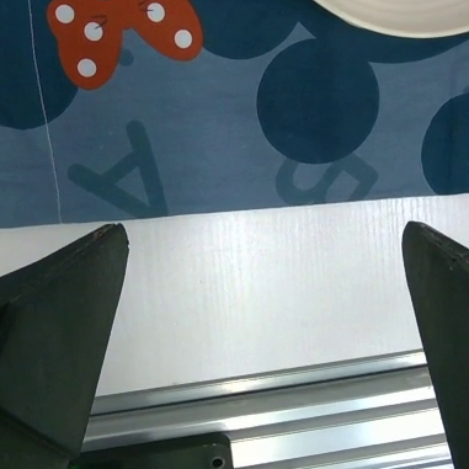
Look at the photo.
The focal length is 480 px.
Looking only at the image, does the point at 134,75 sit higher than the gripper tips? yes
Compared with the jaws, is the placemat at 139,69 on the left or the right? left
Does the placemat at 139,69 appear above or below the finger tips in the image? above
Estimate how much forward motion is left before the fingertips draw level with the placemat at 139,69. 131 millimeters
